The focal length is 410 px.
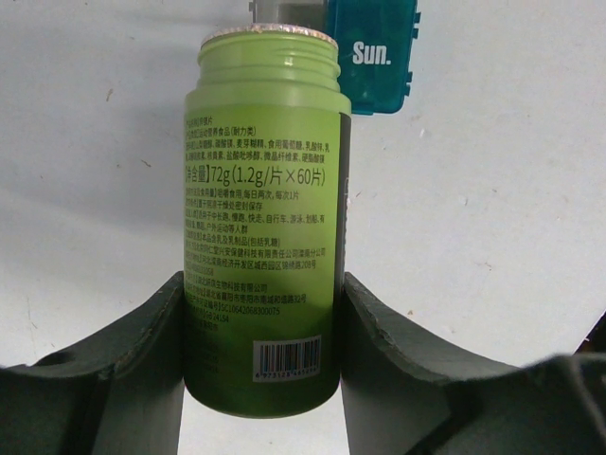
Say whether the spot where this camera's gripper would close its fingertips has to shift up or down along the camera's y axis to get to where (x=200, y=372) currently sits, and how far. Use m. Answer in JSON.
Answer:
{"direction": "down", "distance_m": 0.021}

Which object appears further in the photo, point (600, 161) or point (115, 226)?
point (115, 226)

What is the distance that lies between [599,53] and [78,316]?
307 millimetres

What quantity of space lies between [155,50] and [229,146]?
0.362ft

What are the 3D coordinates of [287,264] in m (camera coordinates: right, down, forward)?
(-0.004, 0.010, 0.105)

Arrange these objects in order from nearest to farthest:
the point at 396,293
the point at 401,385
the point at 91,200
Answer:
1. the point at 401,385
2. the point at 396,293
3. the point at 91,200

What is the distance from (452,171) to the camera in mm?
171

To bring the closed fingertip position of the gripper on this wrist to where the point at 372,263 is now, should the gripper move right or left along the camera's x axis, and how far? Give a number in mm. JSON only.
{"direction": "right", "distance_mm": 45}

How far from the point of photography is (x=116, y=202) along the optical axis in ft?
0.724

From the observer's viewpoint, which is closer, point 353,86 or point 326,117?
point 326,117

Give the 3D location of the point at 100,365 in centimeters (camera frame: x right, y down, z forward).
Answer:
(-3.3, 2.3, 6.5)

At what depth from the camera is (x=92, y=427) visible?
0.054 m

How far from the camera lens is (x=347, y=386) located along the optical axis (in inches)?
4.37

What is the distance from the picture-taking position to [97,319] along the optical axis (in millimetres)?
264

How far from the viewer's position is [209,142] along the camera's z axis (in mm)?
104

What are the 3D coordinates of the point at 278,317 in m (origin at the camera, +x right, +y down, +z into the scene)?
(-0.006, 0.023, 0.106)

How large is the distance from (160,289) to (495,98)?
138 mm

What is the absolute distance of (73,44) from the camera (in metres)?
0.189

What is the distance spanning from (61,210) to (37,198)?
17mm

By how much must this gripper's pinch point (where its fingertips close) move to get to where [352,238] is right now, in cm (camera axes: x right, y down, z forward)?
(3.6, -1.4, 4.6)

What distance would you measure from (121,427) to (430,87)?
15.2cm

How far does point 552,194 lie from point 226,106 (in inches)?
5.30

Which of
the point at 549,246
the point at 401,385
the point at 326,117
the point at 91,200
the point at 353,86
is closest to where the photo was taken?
the point at 401,385

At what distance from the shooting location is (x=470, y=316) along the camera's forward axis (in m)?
0.196

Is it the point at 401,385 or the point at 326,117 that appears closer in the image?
the point at 401,385

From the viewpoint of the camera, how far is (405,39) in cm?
13.5

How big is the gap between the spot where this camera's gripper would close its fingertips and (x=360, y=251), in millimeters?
62
